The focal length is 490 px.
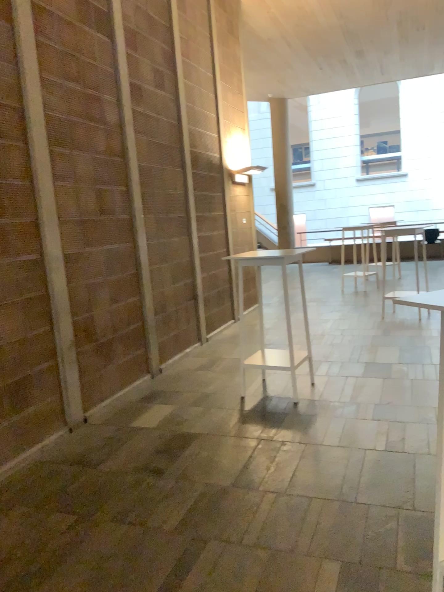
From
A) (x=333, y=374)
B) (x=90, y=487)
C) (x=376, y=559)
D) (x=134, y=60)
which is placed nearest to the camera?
(x=376, y=559)

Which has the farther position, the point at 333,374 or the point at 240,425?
the point at 333,374

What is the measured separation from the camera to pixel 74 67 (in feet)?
12.6

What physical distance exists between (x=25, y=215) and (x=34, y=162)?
0.38m

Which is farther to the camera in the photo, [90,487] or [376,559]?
[90,487]

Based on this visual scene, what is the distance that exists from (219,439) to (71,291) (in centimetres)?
156

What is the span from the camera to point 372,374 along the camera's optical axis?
4.37 meters

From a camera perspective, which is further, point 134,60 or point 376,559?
point 134,60

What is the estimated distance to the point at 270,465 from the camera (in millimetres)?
2941

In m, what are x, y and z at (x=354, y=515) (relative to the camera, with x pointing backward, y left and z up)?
(-2.39, -0.63, -1.07)

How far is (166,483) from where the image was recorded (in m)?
2.82

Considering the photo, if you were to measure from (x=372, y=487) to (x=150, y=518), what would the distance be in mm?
1171

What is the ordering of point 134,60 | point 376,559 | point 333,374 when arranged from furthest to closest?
1. point 134,60
2. point 333,374
3. point 376,559

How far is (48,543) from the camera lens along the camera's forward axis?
237 cm

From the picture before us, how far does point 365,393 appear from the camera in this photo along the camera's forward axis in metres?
3.96

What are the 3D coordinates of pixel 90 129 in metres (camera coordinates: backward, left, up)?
(-4.03, 1.08, 1.35)

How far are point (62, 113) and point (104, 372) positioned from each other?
207 cm

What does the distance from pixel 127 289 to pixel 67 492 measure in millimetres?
2095

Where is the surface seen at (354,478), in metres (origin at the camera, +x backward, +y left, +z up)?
(-2.72, -0.72, -1.02)

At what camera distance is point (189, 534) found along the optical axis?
2.35 meters

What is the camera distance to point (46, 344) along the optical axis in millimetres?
3461

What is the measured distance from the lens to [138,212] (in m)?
4.70

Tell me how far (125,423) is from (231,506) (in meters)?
1.43
